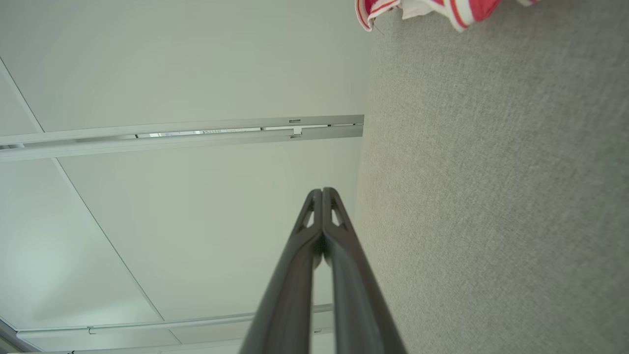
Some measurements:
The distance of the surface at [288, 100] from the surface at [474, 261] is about 25.1 inches.
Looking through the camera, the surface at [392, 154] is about 11.7 inches away.
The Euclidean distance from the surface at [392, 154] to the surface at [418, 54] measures 4.4 inches.
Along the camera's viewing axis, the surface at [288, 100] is 28.0 inches out.
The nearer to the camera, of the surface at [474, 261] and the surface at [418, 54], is the surface at [474, 261].
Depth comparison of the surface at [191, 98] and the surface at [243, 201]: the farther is the surface at [243, 201].
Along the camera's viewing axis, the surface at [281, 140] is 29.9 inches out.
